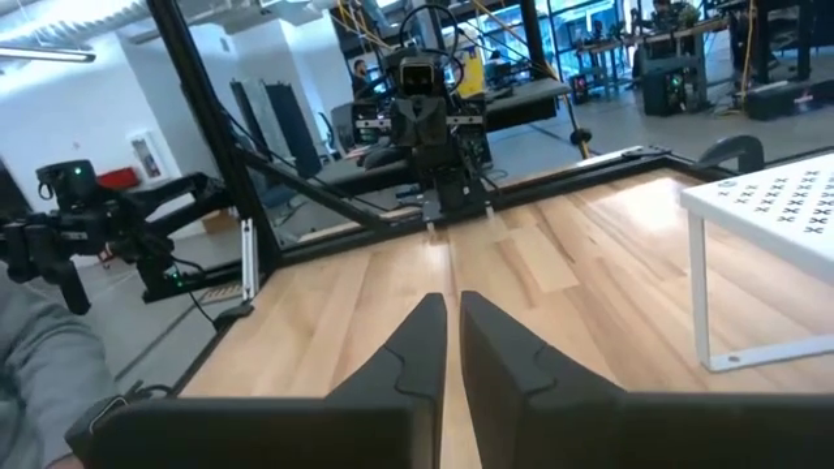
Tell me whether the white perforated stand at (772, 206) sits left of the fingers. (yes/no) No.
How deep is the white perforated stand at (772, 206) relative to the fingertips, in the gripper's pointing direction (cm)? 11.9 centimeters.
